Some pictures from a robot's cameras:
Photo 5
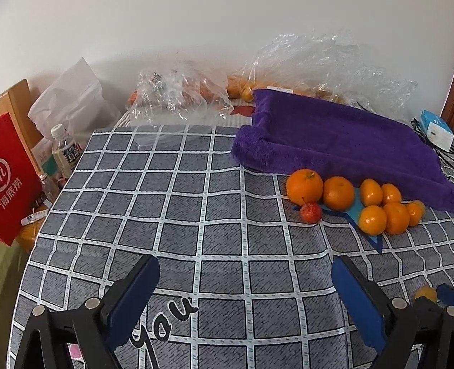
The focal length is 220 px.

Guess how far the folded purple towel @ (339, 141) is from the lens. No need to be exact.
Roughly 334 millimetres.
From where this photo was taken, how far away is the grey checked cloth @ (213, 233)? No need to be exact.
Roughly 209 millimetres.
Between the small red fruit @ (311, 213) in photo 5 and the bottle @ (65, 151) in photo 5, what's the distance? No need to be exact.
Roughly 445 millimetres.
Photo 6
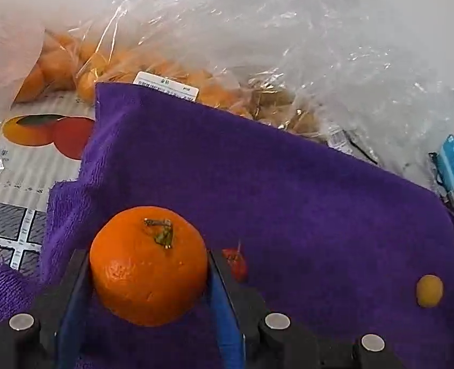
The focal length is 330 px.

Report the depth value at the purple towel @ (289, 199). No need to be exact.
Roughly 266 millimetres.
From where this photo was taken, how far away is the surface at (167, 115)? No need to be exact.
Roughly 242 millimetres.
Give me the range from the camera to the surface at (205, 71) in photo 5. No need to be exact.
Roughly 413 millimetres.
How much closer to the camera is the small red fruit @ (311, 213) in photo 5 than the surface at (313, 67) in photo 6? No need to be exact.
122 millimetres.
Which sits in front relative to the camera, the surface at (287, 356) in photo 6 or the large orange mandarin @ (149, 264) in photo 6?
The surface at (287, 356) in photo 6.
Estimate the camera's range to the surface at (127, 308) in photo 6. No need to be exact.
Roughly 99 millimetres.
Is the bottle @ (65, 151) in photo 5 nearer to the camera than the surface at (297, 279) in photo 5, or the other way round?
The surface at (297, 279) in photo 5.
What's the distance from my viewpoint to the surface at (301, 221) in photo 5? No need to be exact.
Roughly 221 millimetres.
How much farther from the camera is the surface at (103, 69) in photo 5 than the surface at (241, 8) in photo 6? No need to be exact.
197 millimetres.
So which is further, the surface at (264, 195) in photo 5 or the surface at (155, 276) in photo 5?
The surface at (264, 195) in photo 5.
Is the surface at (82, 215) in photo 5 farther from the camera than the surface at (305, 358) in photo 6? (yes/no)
Yes.
